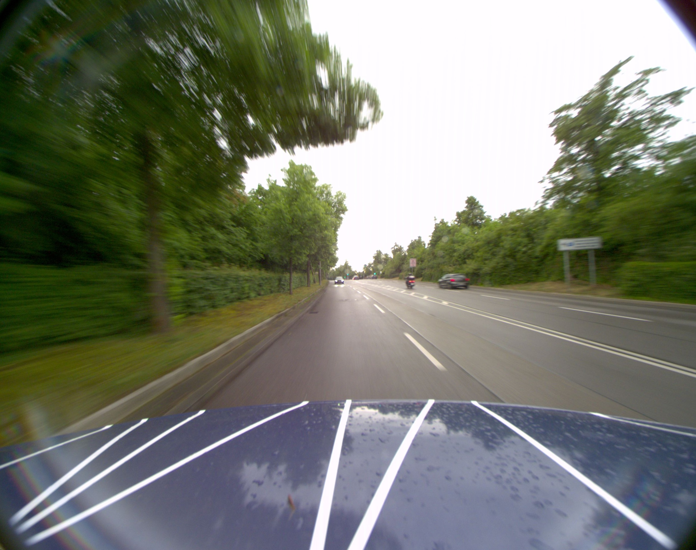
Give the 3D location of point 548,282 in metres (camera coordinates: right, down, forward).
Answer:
(14.03, 0.32, 17.24)

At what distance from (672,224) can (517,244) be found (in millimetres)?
10065

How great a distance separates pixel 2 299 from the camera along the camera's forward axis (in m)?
2.85

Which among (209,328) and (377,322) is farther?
(377,322)

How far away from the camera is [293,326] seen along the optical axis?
26.3 ft

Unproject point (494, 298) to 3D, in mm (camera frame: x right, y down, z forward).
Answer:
(8699, 1230, 14690)

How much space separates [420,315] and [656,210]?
10.7m

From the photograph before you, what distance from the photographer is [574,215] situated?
15.3 m

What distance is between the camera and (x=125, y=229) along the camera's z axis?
25.0 ft

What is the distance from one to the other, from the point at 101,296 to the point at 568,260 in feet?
70.8

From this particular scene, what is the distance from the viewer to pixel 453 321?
8.42 meters

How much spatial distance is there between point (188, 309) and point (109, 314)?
208 centimetres

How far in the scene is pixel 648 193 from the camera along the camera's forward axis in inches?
492

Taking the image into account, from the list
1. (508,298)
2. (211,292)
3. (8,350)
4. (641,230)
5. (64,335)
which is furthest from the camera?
(508,298)

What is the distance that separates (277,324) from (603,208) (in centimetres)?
1919

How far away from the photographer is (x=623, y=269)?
12.6 metres

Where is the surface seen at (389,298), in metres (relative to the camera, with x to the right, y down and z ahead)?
(2.70, 1.41, 16.57)

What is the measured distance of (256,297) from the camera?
35.8 ft

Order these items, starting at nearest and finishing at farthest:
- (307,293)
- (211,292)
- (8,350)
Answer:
(8,350), (211,292), (307,293)

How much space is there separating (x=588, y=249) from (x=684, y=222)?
3.23 metres

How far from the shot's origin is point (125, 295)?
4.51 metres

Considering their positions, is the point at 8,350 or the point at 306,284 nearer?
the point at 8,350

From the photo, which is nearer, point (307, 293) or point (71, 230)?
point (71, 230)
